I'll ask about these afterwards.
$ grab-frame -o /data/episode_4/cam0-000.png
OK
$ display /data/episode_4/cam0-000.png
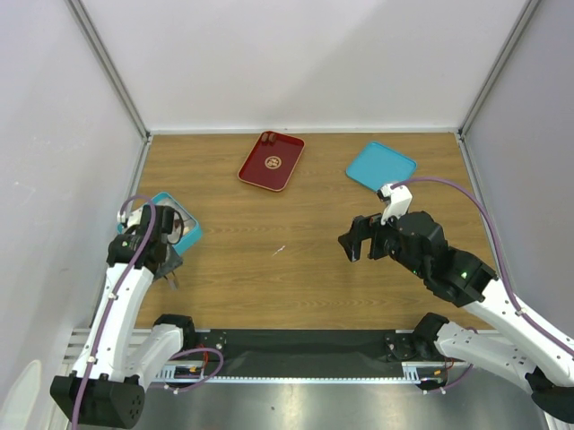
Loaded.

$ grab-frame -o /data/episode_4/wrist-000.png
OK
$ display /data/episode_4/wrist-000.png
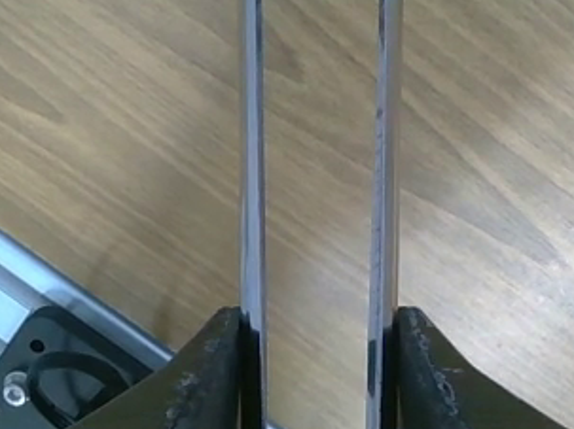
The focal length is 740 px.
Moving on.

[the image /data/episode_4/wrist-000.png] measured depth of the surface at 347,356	301 mm
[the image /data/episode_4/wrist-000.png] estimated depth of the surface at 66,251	302 mm
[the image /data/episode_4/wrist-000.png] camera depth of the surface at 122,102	281 mm
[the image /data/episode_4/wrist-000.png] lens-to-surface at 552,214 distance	273 mm
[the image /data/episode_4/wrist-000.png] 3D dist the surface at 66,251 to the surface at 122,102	67 mm
